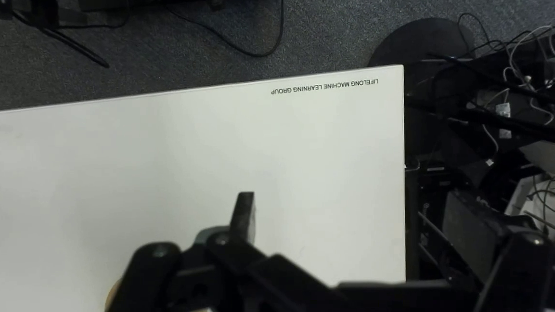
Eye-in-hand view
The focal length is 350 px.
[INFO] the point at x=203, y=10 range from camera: 121.2 centimeters
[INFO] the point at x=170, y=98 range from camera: 50.5 centimeters
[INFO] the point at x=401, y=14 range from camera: 126.4 centimeters
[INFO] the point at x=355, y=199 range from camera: 56.8 centimeters
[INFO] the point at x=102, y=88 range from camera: 126.9 centimeters
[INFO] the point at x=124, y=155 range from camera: 52.0 centimeters
